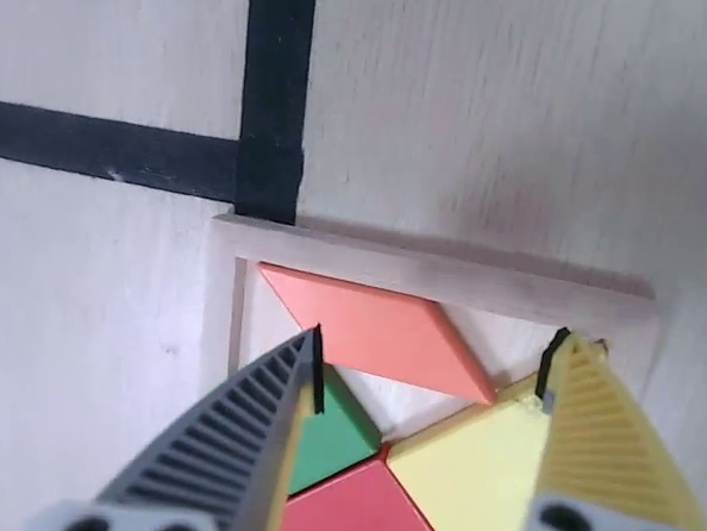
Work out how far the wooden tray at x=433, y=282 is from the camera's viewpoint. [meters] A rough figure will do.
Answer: The wooden tray at x=433, y=282 sits about 0.15 meters away.
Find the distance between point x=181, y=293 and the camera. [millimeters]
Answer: Roughly 174 millimeters from the viewpoint.
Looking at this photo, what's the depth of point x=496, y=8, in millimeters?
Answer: Close to 131 millimeters.
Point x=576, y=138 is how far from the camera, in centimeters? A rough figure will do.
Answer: Estimated at 13 centimeters.
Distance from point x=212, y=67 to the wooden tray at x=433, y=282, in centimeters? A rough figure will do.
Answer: 9 centimeters or so.
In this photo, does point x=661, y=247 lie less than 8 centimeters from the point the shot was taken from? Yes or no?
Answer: No
